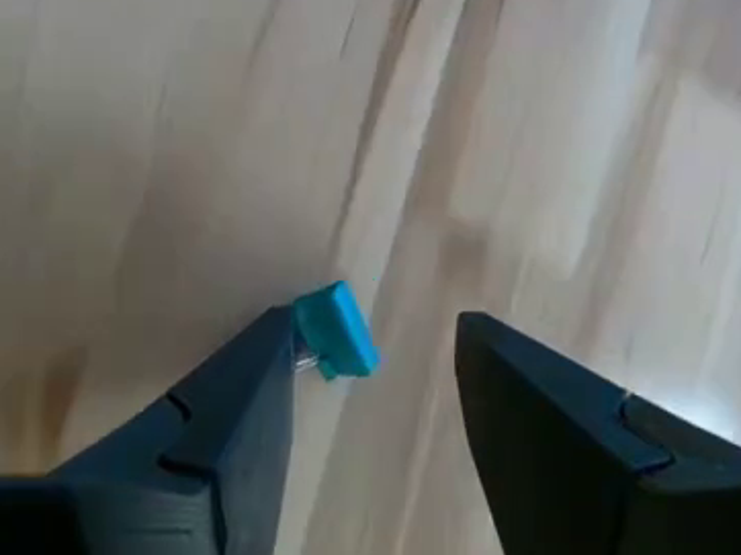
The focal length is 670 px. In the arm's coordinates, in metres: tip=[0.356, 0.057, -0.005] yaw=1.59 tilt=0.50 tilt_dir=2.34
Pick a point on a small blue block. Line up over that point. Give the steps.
Small blue block: at (334, 332)
Spot straight below the gripper: (379, 334)
Offset right in the image ≈ -0.008 m
Offset up in the image ≈ 0.001 m
Image right, in the arm's axes = (cos(yaw), sin(yaw)) = (cos(1.59), sin(1.59)) = (-0.019, 1.000)
Image up, in the arm's axes = (-sin(yaw), cos(yaw)) = (-1.000, -0.019)
Move = offset right × image right + offset up × image up = -0.008 × (-0.019, 1.000) + 0.001 × (-1.000, -0.019) = (-0.001, -0.008) m
Target = tip + move = (0.356, 0.057) + (-0.001, -0.008) = (0.355, 0.049) m
Distance to move = √((-0.001)² + (-0.008)²) = 0.008 m
Lined up before moving (within 0.02 m)? 0.008 < 0.02, so yes
